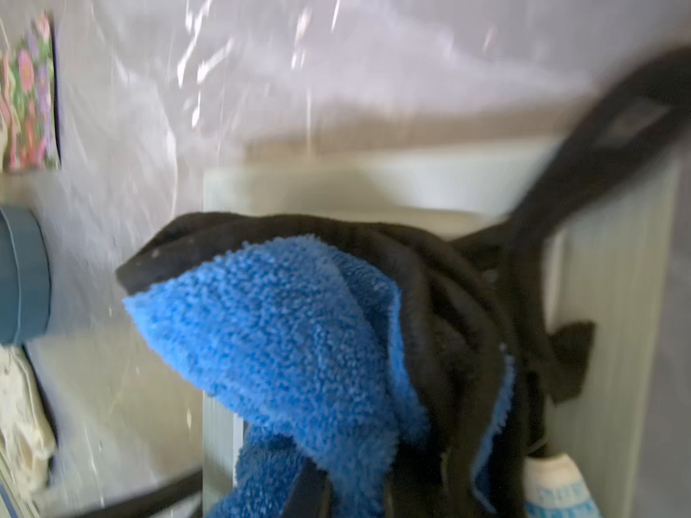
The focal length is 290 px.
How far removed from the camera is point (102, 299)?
22.0 cm

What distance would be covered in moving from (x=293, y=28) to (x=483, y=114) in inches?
3.37

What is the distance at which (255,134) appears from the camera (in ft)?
0.440

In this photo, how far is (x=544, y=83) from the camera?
0.264 ft

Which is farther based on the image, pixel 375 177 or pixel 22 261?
pixel 22 261

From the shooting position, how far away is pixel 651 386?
0.074 meters

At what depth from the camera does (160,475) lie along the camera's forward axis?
0.196 meters

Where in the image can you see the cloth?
(287, 323)

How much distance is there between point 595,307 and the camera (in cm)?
7.7

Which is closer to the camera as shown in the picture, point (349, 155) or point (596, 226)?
point (596, 226)

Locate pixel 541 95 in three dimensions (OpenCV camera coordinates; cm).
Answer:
(5.5, -4.2, 8.1)

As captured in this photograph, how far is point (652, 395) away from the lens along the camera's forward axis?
0.244 ft

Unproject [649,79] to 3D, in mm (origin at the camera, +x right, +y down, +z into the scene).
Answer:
(73, -41, 70)

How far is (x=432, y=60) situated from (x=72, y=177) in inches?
11.03

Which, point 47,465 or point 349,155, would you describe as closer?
point 349,155

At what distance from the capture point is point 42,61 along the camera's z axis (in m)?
0.238

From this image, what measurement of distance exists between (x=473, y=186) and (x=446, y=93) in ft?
0.097

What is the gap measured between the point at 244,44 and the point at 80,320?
24.7cm
